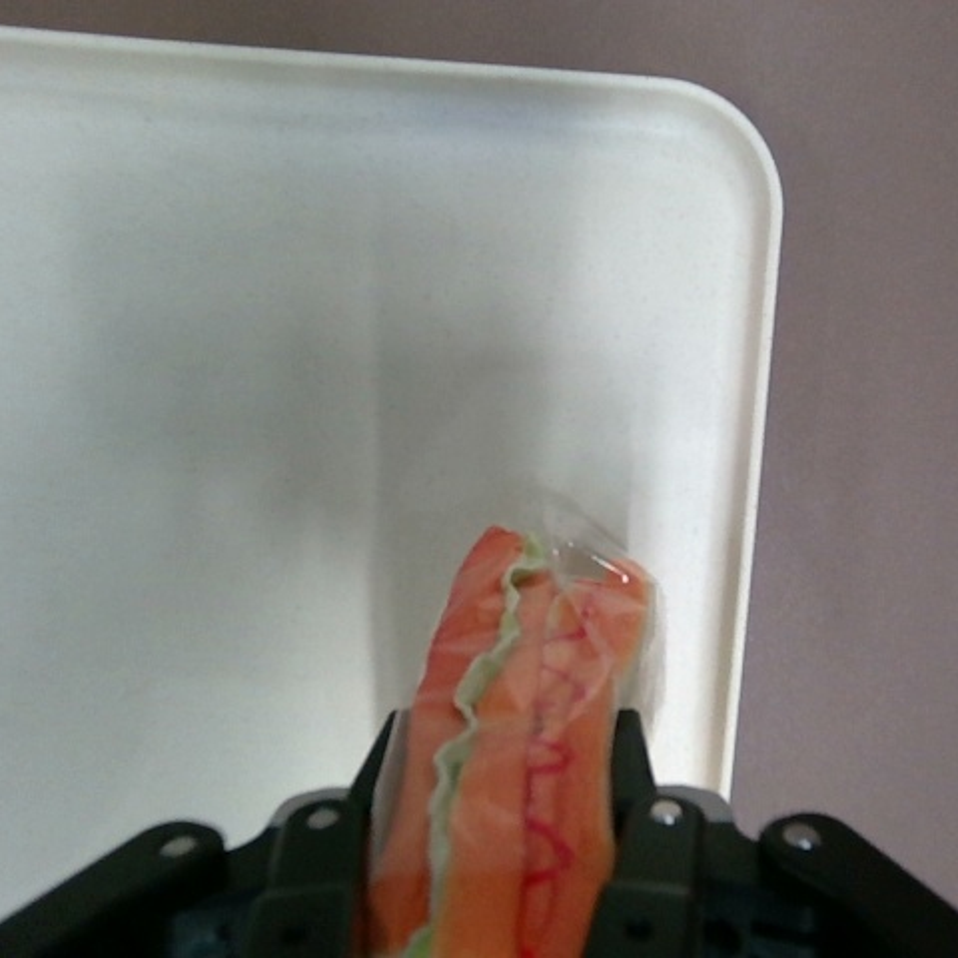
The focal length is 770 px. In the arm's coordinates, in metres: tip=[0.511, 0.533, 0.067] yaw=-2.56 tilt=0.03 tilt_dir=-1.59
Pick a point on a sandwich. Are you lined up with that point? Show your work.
Sandwich: pixel (521, 739)
Spot straight below the gripper: (519, 744)
Error right in the image ~ 0.001 m
Error up in the image ~ 0.009 m
Image right, in the arm's axes = (cos(yaw), sin(yaw)) = (cos(-2.56), sin(-2.56)) = (-0.836, -0.549)
Image up, in the arm's axes = (-sin(yaw), cos(yaw)) = (0.549, -0.836)
Move = error right * image right + error up * image up = 0.001 * (-0.836, -0.549) + 0.009 * (0.549, -0.836) = (0.004, -0.008) m
Goal = tip + move = (0.511, 0.533) + (0.004, -0.008) = (0.515, 0.525) m
Distance to move = sqrt(0.004**2 + (-0.008)**2) = 0.009 m
Lined up (within 0.02 m)? 0.009 < 0.02, so yes
